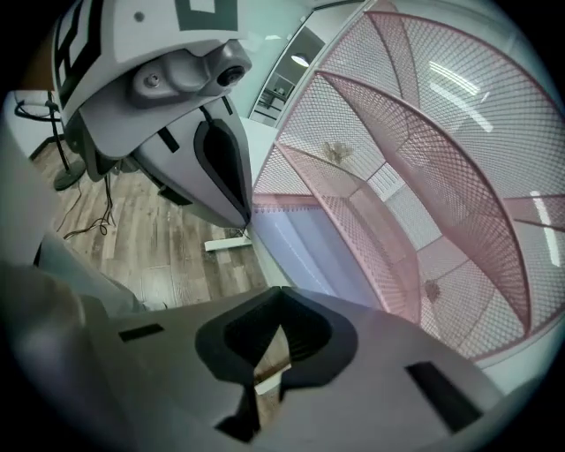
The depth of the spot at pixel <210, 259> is 810 millimetres.
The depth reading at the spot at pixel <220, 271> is 802 millimetres.
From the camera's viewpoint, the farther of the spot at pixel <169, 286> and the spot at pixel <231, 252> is the spot at pixel <231, 252>.
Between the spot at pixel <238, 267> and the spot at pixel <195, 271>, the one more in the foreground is the spot at pixel <195, 271>.
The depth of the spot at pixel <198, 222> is 901 millimetres.
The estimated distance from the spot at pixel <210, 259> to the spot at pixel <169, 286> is 309 millimetres.
